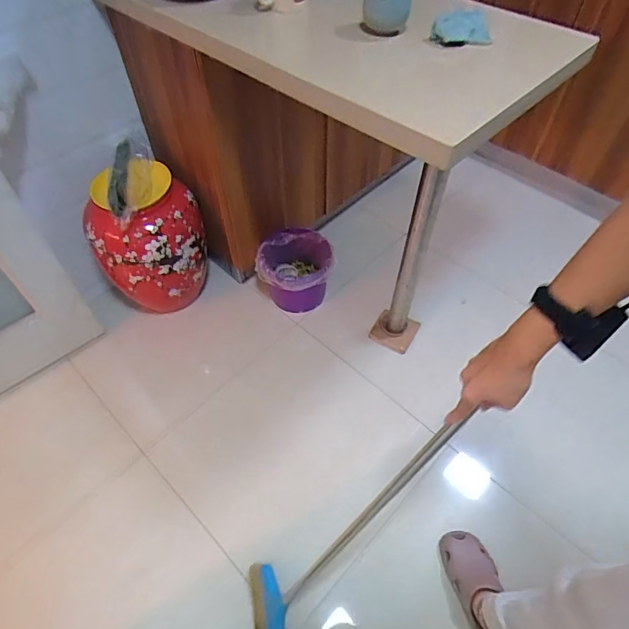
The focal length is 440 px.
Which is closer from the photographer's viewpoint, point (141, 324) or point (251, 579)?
point (251, 579)

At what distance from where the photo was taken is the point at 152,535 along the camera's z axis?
107.5 centimetres

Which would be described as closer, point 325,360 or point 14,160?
point 14,160

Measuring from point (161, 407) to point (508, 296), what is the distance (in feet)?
4.278

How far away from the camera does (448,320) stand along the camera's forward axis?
157.8 cm

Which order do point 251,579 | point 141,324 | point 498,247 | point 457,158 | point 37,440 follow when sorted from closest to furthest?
point 457,158 < point 251,579 < point 37,440 < point 141,324 < point 498,247

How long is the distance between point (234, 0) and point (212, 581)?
3.979ft

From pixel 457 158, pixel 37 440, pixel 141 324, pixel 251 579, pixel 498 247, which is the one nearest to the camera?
pixel 457 158

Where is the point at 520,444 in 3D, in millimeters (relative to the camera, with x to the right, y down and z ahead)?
(619, 390, 1334)

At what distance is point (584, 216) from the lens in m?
1.804

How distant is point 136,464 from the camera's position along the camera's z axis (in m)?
1.182

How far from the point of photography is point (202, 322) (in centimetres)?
149.1

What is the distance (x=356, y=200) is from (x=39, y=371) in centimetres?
131.9

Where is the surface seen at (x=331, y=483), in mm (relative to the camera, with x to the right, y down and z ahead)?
(48, 470, 1238)

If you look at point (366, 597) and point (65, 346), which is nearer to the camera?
point (366, 597)

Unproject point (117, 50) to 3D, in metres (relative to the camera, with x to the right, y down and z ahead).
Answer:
(-0.481, -0.645, 1.085)

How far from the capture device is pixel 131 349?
139.6cm

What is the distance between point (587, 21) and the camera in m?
1.455

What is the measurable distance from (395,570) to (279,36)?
1.191 metres

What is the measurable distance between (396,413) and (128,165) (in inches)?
41.04

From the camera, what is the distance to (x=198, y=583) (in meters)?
1.015

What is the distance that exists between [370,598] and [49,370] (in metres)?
1.057

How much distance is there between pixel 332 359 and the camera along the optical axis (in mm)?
1468
